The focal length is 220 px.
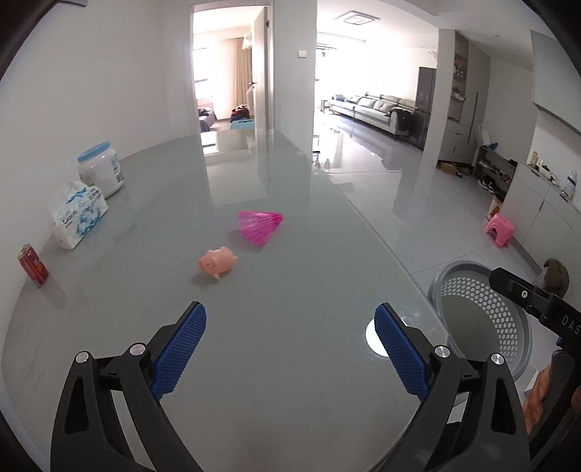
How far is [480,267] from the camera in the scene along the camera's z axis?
0.333m

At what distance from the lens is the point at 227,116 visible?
4840 millimetres

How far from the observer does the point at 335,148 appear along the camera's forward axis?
3.123 m

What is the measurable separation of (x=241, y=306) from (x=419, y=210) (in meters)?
2.104

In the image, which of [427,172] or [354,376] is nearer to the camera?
[354,376]

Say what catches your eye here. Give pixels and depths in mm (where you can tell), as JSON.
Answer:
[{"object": "pink pig toy", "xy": [217, 261], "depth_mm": 280}, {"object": "tissue pack", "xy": [78, 214]}, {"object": "magenta shuttlecock", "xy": [260, 225], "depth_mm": 343}, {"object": "white jar", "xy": [101, 168]}, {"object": "grey table", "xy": [290, 363], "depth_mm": 211}, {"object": "red can", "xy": [33, 264]}]

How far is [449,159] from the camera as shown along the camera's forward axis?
2.810 metres

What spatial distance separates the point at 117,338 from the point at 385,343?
1.012 ft

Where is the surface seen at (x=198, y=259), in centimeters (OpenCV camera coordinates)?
(-14.3, 2.5, 32.5)

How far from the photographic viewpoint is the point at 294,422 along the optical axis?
0.161 m

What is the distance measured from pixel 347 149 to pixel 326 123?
1938mm

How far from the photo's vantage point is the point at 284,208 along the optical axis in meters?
0.432

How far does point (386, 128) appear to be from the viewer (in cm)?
386.5

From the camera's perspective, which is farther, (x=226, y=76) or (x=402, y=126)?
(x=226, y=76)

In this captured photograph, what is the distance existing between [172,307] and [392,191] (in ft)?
7.553

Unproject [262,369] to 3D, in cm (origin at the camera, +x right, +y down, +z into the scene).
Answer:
(-2.9, 13.1, 20.4)

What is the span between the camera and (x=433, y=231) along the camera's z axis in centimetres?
161.6

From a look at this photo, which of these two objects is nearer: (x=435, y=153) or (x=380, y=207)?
(x=380, y=207)
